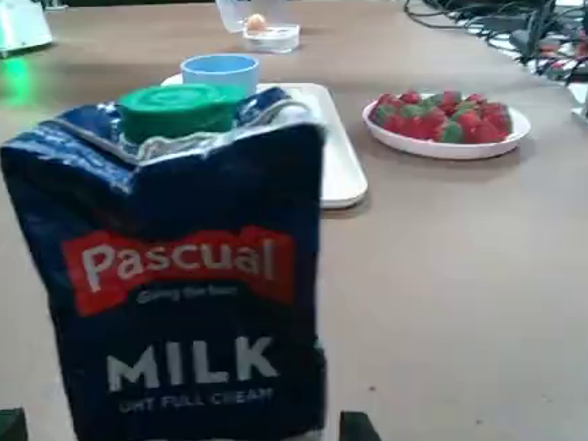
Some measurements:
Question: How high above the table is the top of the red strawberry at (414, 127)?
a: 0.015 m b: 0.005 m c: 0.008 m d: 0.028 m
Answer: d: 0.028 m

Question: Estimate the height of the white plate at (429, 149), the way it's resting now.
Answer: 0.020 m

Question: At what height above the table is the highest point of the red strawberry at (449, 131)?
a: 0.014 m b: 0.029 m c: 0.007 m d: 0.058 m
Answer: b: 0.029 m

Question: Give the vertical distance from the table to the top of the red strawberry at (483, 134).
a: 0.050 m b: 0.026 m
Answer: b: 0.026 m

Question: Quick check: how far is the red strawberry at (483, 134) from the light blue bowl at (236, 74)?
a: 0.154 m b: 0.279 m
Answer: b: 0.279 m

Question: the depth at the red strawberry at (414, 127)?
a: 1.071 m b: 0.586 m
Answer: b: 0.586 m

